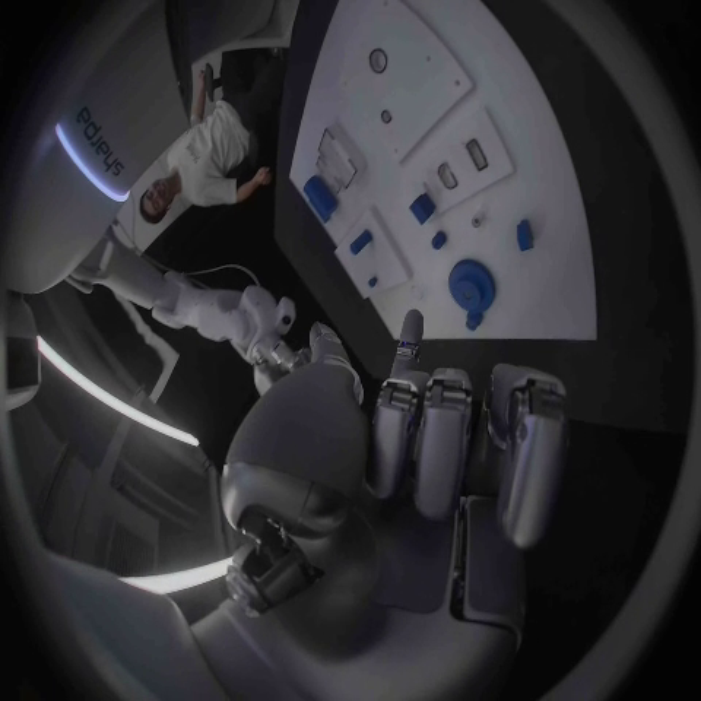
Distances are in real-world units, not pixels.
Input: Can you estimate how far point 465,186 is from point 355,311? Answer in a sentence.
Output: That's roughly 36.9cm.
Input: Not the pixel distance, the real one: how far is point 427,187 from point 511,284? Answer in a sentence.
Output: I get 12.8cm.
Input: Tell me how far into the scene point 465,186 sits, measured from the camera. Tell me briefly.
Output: Looks like 14.9cm.
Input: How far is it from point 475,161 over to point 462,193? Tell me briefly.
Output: 3.1cm
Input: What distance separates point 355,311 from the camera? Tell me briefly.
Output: Maybe 50.0cm.
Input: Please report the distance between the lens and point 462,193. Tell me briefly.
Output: Around 15.5cm.
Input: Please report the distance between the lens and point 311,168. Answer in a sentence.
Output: It's roughly 27.8cm from the lens.
